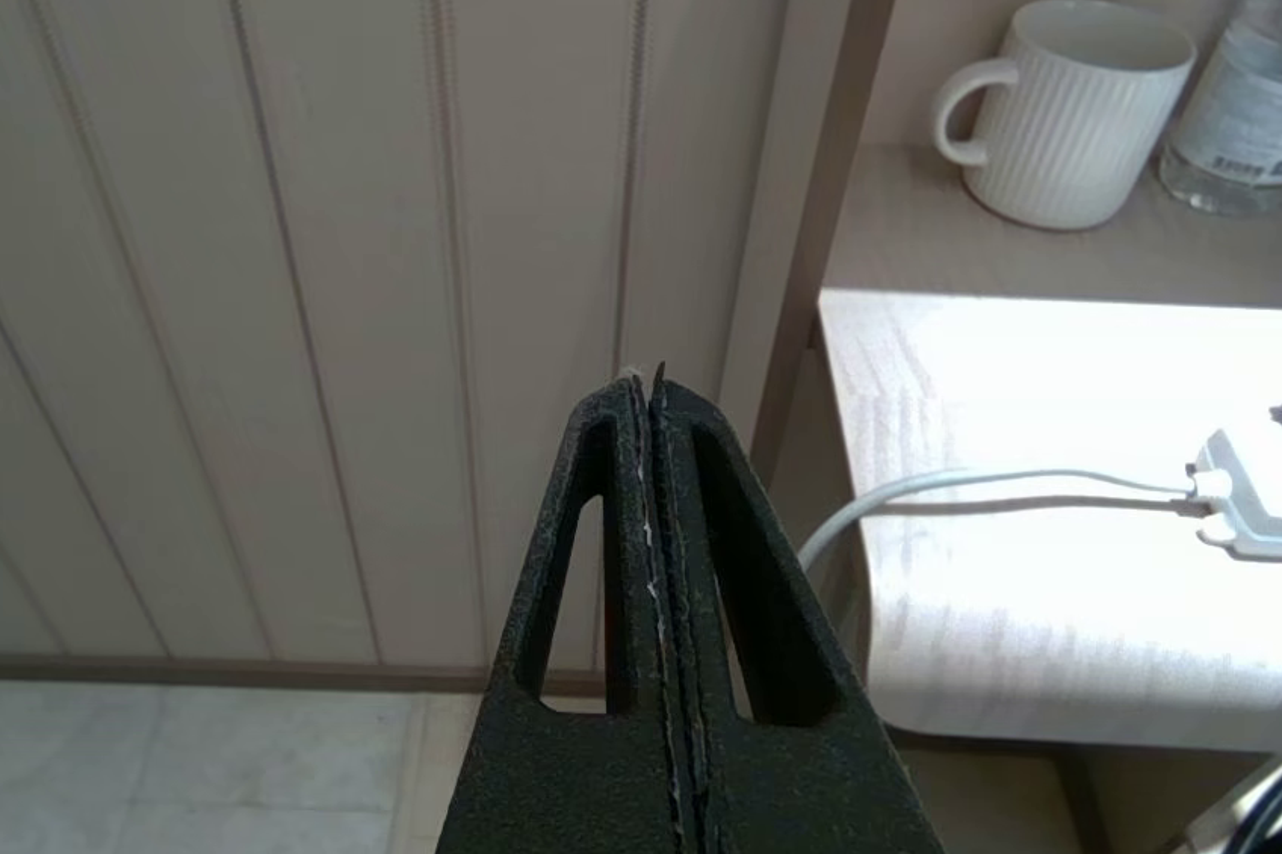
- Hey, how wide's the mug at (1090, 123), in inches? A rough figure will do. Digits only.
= 4
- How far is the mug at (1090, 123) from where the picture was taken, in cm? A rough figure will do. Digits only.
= 55
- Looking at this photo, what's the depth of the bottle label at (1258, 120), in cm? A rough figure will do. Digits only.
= 57
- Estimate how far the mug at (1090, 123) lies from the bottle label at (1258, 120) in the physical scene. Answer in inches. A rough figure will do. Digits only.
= 4
